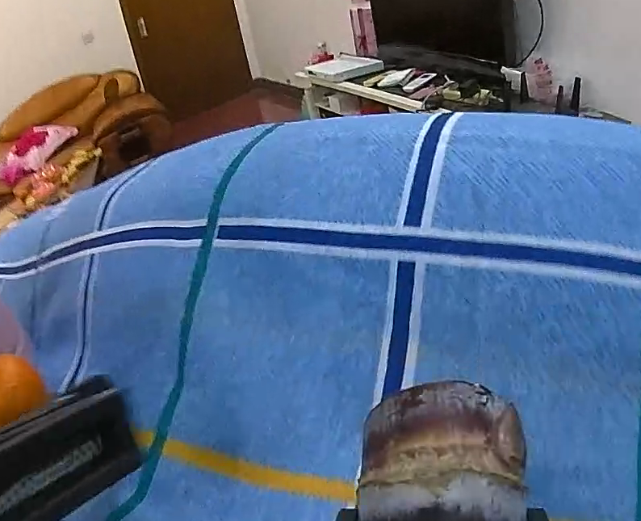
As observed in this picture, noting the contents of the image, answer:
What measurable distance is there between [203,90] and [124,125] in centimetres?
127.4

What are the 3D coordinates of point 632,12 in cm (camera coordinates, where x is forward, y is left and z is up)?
(101.8, -74.1, 73.1)

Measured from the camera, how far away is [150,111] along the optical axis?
9.888 ft

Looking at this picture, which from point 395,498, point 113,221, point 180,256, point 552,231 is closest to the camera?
point 395,498

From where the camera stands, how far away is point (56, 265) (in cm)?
24.9

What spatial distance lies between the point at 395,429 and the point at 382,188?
91mm

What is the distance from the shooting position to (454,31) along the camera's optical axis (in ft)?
5.059

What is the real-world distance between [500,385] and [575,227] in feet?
0.175

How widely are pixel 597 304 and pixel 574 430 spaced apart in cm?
3.7

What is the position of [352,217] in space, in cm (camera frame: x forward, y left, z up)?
(16.7, -1.0, 1.4)

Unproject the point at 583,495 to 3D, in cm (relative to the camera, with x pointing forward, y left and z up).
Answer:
(10.5, -6.8, -6.0)

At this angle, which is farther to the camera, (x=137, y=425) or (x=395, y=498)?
(x=137, y=425)

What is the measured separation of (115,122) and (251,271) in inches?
125.59

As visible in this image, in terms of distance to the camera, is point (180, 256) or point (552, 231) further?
point (180, 256)

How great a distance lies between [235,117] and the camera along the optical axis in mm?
3710

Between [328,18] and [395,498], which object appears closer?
[395,498]

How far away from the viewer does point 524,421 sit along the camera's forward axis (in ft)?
0.402

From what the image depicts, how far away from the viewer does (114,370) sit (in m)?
0.193

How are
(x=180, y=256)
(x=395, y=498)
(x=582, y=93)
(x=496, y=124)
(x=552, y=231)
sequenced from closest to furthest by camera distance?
1. (x=395, y=498)
2. (x=552, y=231)
3. (x=496, y=124)
4. (x=180, y=256)
5. (x=582, y=93)

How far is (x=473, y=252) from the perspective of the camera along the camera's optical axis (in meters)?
0.146

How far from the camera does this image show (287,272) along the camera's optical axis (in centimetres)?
16.9

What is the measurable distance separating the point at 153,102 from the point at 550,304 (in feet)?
11.108

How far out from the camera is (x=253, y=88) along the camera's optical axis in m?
4.265
